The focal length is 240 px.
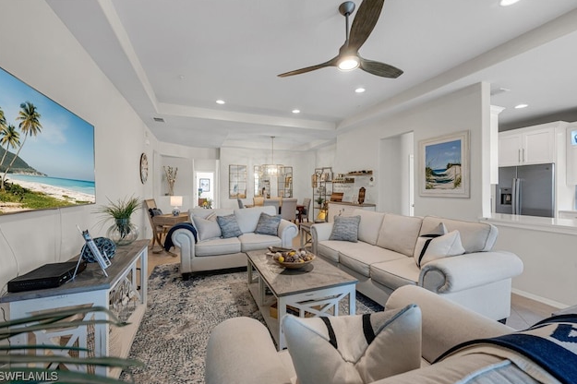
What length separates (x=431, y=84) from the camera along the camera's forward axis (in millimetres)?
3374

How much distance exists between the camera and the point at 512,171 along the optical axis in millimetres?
4507

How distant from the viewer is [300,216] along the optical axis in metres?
8.01

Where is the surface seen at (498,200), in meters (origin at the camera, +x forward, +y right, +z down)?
(4.64, 4.03, 0.17)

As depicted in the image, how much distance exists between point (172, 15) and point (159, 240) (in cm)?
414

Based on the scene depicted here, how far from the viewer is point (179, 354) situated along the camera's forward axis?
74.3 inches

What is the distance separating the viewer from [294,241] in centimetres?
571

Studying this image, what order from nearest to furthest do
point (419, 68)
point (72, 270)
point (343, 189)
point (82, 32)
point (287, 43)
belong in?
point (72, 270)
point (82, 32)
point (287, 43)
point (419, 68)
point (343, 189)

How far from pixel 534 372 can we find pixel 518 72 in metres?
3.65

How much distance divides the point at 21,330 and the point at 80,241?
2.27 metres

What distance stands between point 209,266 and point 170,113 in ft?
9.05

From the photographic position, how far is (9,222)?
4.53 feet

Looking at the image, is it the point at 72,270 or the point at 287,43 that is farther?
the point at 287,43

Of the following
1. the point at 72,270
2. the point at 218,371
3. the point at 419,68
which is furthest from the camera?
the point at 419,68

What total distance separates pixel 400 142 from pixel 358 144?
2.85 feet

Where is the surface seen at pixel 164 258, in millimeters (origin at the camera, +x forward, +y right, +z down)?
(4398, -2228, 1205)

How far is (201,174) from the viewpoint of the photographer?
9198 millimetres

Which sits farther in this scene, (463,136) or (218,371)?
(463,136)

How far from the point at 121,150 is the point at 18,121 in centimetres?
205

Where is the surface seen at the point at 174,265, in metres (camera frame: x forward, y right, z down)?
(4.01, -1.86, 1.21)

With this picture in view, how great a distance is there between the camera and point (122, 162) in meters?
3.32

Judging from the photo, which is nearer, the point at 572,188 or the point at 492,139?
the point at 492,139

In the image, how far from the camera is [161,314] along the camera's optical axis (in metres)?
2.46
